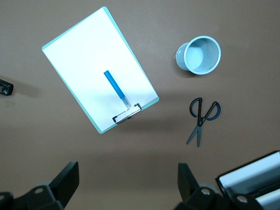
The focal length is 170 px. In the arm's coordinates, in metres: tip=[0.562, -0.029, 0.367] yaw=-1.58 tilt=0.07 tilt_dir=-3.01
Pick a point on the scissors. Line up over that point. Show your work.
Scissors: pixel (200, 118)
Where the gripper would land: (135, 103)
Gap right in the picture ≈ 0.207 m
Gap up in the picture ≈ -0.053 m
Picture right, in the arm's axes = (cos(yaw), sin(yaw)) = (cos(-1.58), sin(-1.58)) = (-0.009, -1.000)
Picture up, in the arm's axes = (-sin(yaw), cos(yaw)) = (1.000, -0.009)
Move = gap right × picture right + gap up × picture up = 0.207 × (-0.009, -1.000) + (-0.053) × (1.000, -0.009) = (-0.055, -0.207) m
Target = tip + move = (0.562, -0.029) + (-0.055, -0.207) = (0.507, -0.236) m
Distance to move = √((-0.055)² + (-0.207)²) = 0.214 m
Already lined up (within 0.02 m)? 0.214 ≥ 0.02, so no
